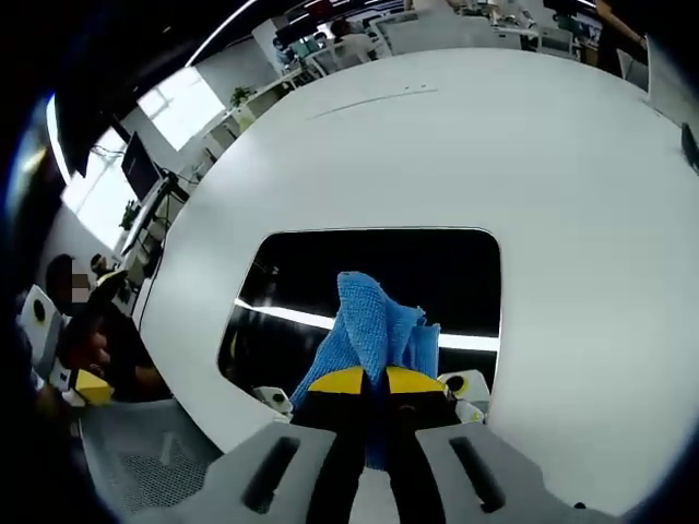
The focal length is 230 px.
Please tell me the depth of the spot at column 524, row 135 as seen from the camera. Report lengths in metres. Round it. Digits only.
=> 0.19
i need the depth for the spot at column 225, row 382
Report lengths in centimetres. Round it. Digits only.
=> 17
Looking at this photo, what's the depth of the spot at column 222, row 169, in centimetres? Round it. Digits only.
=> 51
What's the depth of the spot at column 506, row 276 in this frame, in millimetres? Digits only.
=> 131
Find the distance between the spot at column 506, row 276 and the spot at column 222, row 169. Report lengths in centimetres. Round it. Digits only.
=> 66
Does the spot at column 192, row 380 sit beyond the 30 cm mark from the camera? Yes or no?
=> no
